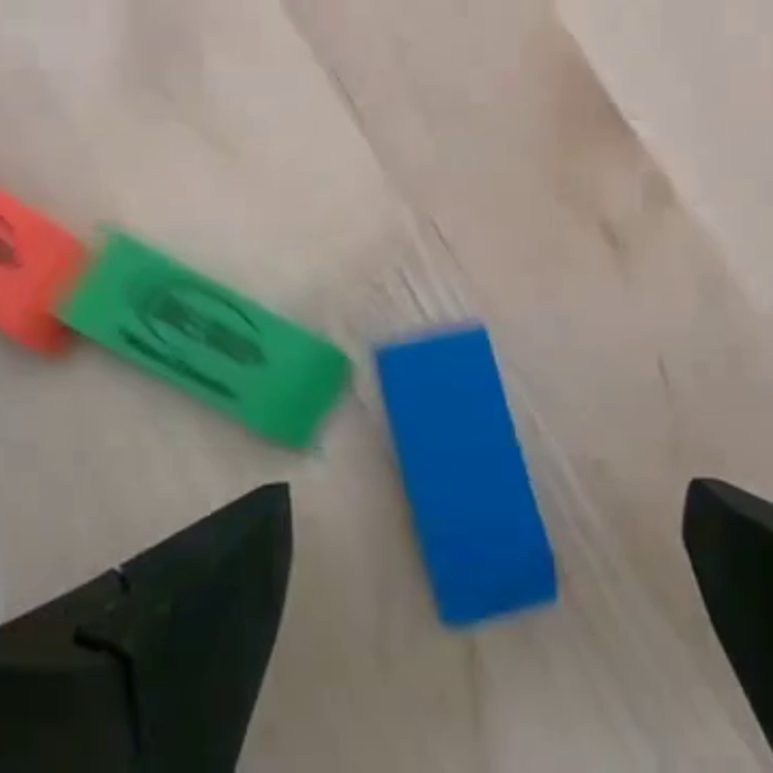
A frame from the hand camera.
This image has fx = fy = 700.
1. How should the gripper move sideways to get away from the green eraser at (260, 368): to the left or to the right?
Right.
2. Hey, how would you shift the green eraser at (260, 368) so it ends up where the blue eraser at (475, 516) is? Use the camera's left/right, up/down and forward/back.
3.7cm to the right, 2.5cm down, 0.3cm back.
